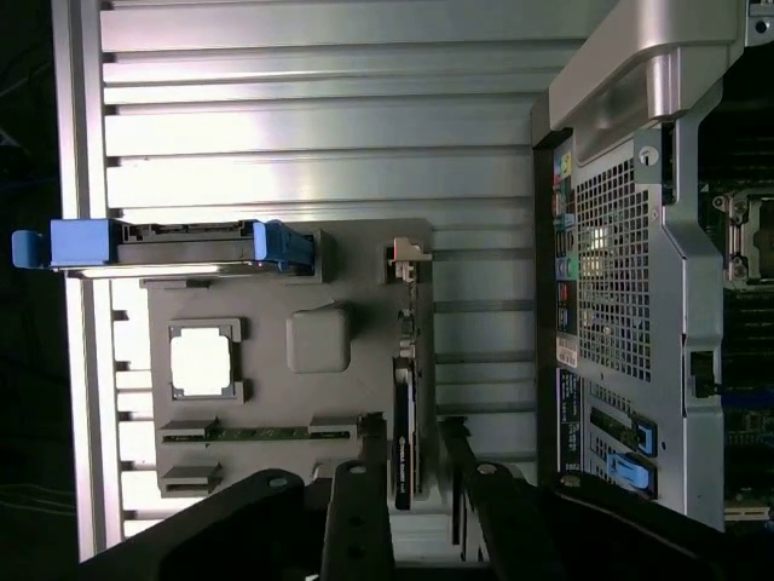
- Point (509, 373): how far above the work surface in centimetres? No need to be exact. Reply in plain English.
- Its height is 0 centimetres.
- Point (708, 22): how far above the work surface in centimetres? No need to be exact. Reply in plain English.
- It's 17 centimetres up.
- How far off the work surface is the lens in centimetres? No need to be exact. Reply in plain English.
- It's 37 centimetres up.
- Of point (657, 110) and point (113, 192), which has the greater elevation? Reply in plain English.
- It's point (657, 110).
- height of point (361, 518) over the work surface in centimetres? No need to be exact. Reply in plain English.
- Its height is 28 centimetres.
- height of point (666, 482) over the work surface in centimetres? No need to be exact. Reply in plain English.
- It's 15 centimetres up.
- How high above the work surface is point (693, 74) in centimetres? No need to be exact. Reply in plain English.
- Its height is 16 centimetres.
